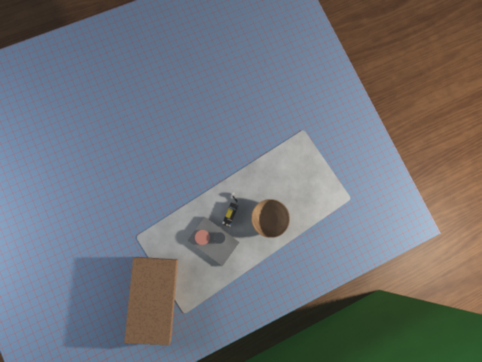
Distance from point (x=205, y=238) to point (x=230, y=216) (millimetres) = 81
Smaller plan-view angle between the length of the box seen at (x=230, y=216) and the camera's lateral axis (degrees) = 68
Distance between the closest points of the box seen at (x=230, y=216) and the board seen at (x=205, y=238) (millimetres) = 11
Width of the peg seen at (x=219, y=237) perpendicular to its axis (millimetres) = 27
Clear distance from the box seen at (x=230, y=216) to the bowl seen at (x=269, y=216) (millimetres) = 38
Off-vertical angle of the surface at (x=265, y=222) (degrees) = 90
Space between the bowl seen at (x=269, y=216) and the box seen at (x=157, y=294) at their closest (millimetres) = 194
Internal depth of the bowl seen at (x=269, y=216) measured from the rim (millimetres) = 34
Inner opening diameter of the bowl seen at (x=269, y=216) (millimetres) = 91
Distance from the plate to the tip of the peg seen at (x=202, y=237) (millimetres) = 9
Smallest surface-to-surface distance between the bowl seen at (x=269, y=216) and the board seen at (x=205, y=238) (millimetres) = 49
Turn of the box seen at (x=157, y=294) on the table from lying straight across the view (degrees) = 87
